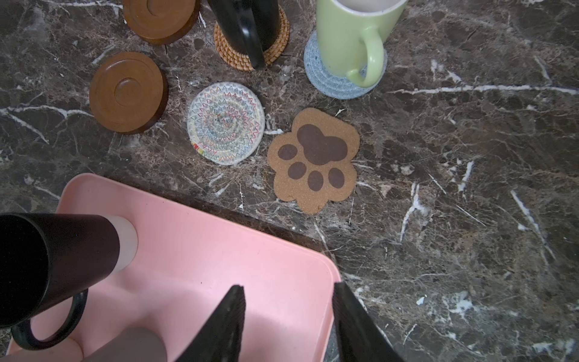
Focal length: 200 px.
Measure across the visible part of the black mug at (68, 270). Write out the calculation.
True size ≈ 11.9 cm
Edge pixels: (68, 214), (68, 335)
Size in the image = 335 − 214 = 121 px
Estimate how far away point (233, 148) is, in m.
0.27
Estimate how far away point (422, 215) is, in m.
0.25
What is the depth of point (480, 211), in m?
0.24
